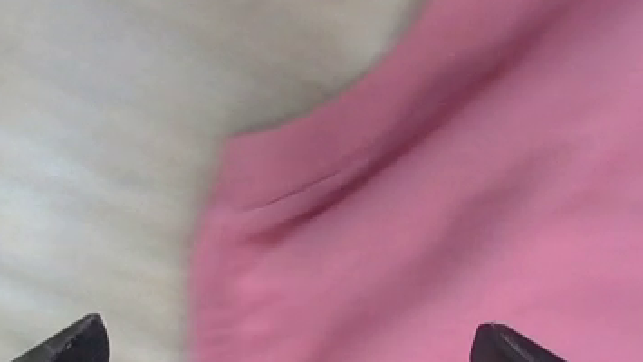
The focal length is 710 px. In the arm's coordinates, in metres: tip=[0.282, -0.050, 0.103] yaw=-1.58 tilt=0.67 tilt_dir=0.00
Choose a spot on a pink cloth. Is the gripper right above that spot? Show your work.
Pink cloth: pixel (618, 149)
Going straight down, the gripper lands at: (298, 251)
Offset right in the picture ≈ 0.103 m
Offset up in the picture ≈ 0.035 m
Picture right, in the arm's axes = (cos(yaw), sin(yaw)) = (cos(-1.58), sin(-1.58)) = (-0.009, -1.000)
Picture up, in the arm's axes = (-sin(yaw), cos(yaw)) = (1.000, -0.009)
Move = offset right * picture right + offset up * picture up = 0.103 * (-0.009, -1.000) + 0.035 * (1.000, -0.009) = (0.034, -0.103) m
Goal = tip + move = (0.282, -0.050) + (0.034, -0.103) = (0.316, -0.153) m
Distance to move = sqrt(0.034^2 + (-0.103)^2) = 0.108 m
Lined up (within 0.02 m)? 0.108 >= 0.02, so no
